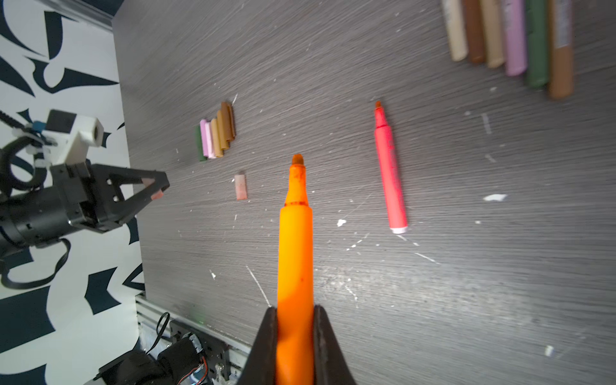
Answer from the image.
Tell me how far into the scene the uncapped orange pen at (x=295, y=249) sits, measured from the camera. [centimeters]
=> ~9 cm.
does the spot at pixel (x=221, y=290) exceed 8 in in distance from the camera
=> Yes.
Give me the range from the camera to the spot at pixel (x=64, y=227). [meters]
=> ~0.24 m.
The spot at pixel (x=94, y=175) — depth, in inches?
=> ~10 in.
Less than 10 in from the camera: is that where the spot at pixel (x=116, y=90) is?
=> No.
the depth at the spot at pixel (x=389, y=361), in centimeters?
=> ~24 cm.
